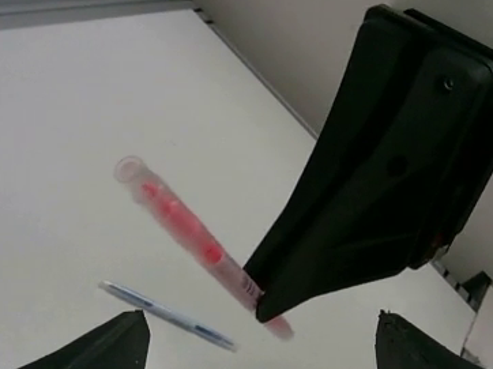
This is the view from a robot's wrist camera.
### Which horizontal direction does the pink pen at x=234, y=277 take toward the grey pen at x=125, y=294 in this image, right or left?
Left

### would the grey pen at x=125, y=294 travel farther from the camera or closer to it on its way to the pink pen at x=234, y=277?
Closer

